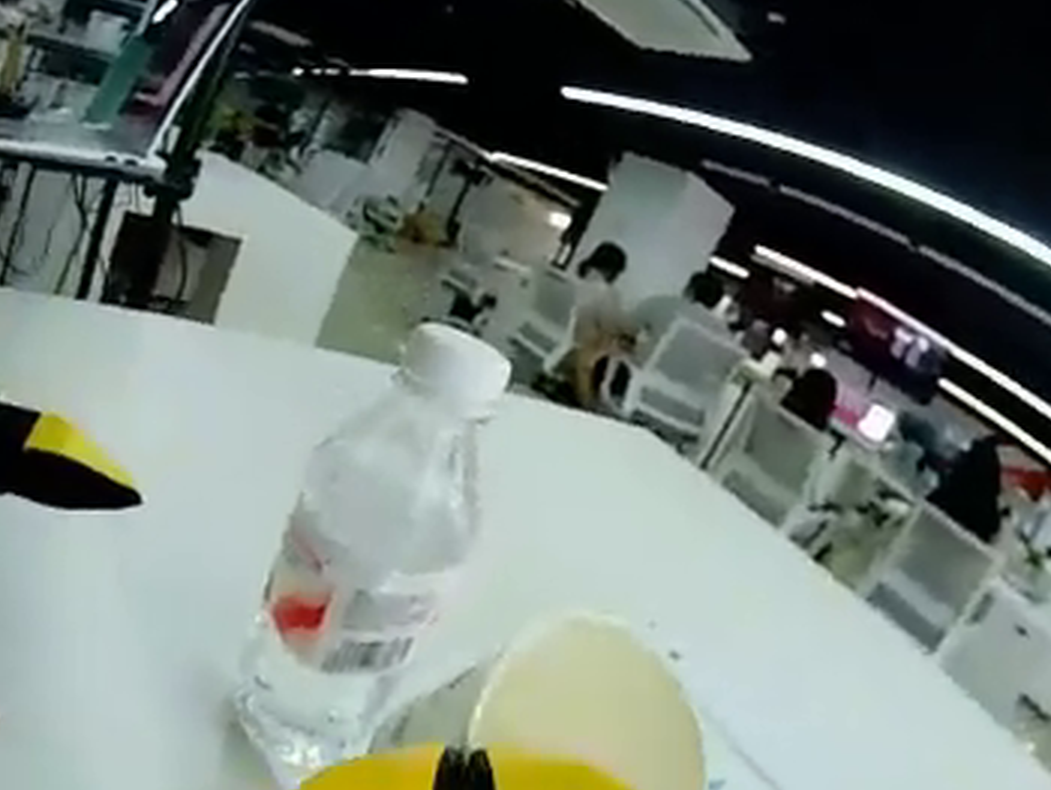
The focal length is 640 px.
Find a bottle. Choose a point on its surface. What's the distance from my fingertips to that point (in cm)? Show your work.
Where the fingertips would meet: pixel (512, 727), depth ≈ 12.8 cm
Bottle: pixel (370, 551), depth ≈ 18.9 cm
Forward = object depth − fingertip depth = 18.9 − 12.8 = 6.1 cm
Right of the fingertips ≈ -3.8 cm
Down from the fingertips ≈ -3.0 cm
Distance = √(forward² + right² + down²) = √(6.1² + (-3.8)² + (-3.0)²) = 7.8 cm
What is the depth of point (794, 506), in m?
2.356
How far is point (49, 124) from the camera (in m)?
0.650
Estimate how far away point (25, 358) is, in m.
0.414
